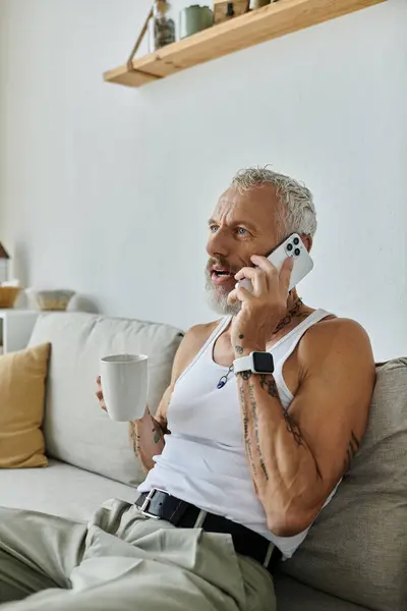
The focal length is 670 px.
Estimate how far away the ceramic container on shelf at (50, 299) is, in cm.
279.9
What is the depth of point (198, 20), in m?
2.05
